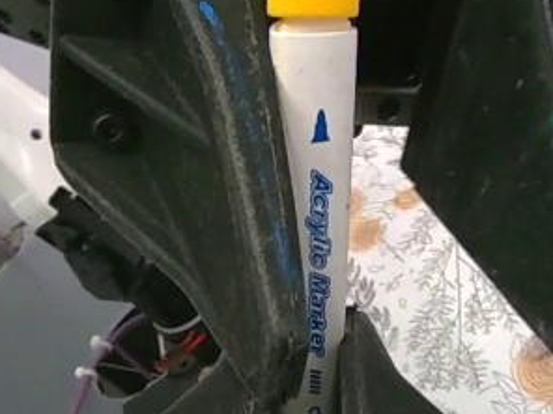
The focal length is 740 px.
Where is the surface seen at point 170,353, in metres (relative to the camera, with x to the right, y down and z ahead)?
(-0.075, 0.105, 0.528)

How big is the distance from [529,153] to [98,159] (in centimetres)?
7.9

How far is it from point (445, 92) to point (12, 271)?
701mm

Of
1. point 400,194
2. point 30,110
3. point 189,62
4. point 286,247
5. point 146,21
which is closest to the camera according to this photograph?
point 286,247

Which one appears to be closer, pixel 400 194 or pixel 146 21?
pixel 146 21

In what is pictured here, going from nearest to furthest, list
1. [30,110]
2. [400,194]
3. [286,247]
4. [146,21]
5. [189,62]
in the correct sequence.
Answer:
[286,247], [189,62], [146,21], [30,110], [400,194]

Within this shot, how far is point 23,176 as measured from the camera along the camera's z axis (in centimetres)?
43.1

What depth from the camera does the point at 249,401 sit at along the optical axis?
0.315ft

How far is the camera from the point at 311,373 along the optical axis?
0.119 m

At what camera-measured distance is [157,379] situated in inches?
20.72

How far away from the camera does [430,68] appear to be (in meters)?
0.153

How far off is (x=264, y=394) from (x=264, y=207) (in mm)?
24

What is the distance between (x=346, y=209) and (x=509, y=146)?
34mm

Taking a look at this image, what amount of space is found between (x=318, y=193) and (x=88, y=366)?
50.6 centimetres

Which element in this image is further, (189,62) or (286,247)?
(189,62)

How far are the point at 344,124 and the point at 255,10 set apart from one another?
0.067ft

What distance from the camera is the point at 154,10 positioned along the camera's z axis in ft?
0.443

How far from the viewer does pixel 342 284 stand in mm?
118

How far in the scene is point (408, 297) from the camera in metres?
0.444

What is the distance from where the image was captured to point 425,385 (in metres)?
0.395

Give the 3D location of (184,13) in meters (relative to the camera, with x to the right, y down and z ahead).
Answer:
(-0.012, -0.026, 0.099)

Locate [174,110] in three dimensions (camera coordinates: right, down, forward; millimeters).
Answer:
(-15, -15, 114)
